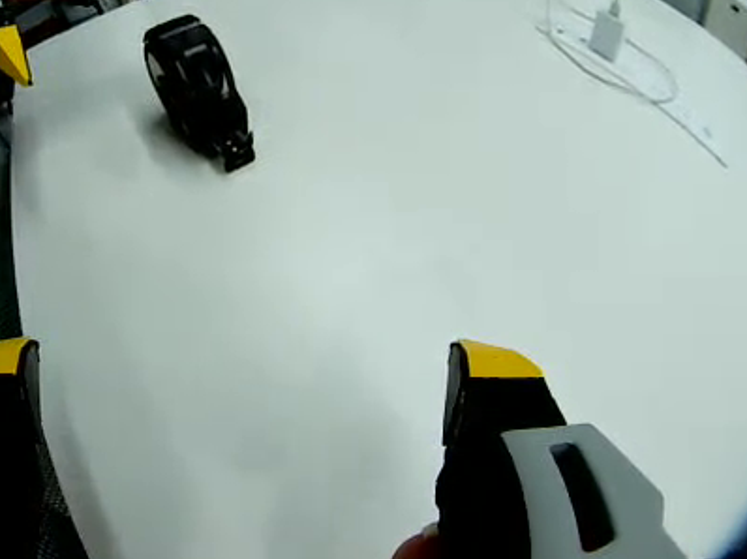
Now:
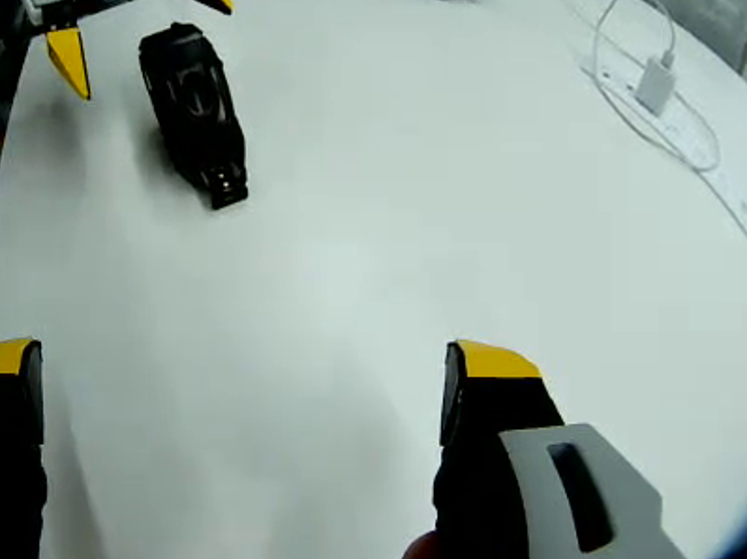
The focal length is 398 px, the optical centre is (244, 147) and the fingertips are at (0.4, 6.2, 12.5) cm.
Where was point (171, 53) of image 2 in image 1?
[176, 38]
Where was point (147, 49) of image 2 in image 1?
[151, 39]
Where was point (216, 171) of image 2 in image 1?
[224, 139]
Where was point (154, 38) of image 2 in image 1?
[157, 29]
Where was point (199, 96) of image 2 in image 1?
[207, 72]
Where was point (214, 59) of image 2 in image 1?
[214, 40]
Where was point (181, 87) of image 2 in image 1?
[189, 65]
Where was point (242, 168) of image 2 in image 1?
[247, 133]
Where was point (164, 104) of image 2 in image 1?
[171, 84]
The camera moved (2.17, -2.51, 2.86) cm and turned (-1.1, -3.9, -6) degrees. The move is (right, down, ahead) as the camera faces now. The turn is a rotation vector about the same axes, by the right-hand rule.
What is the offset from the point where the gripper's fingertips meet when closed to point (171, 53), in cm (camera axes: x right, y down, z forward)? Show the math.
In image 1: (176, 38)
Lens distortion: small
Corrected for the turn = (176, 38) rotated by (1.1, 3.9, 6) degrees = (215, 26)
Shift in x = 215 - 171 = 44 px
Pixels from centre = 215 - 244 = -29 px
Depth = (focal length * move right - pixels from centre * move ahead) / shift = (398 * 2.17 - (-29) * 2.86) / 44 = (863.66 - (-82.94)) / 44 = 946.6 / 44 = 21.5 cm
Right of the camera ≈ -4.1 cm
Down from the camera ≈ -5.3 cm
Offset = (right, down, depth) - fingertips = (-4.1, -5.3, 21.5) - (0.4, 6.2, 12.5) = (-4.5, -11.5, 9.0) cm
Between the fingers? no
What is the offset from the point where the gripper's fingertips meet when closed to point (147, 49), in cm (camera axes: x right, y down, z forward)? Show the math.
In image 1: (151, 39)
Lens distortion: small
Corrected for the turn = (151, 39) rotated by (1.1, 3.9, 6) degrees = (191, 24)
Shift in x = 191 - 147 = 44 px
Pixels from centre = 191 - 244 = -53 px
Depth = (focal length * move right - pixels from centre * move ahead) / shift = (398 * 2.17 - (-53) * 2.86) / 44 = (863.66 - (-151.58)) / 44 = 1015.24 / 44 = 23.1 cm
Right of the camera ≈ -5.9 cm
Down from the camera ≈ -6.0 cm
Offset = (right, down, depth) - fingertips = (-5.9, -6.0, 23.1) - (0.4, 6.2, 12.5) = (-6.3, -12.2, 10.6) cm
Between the fingers? no
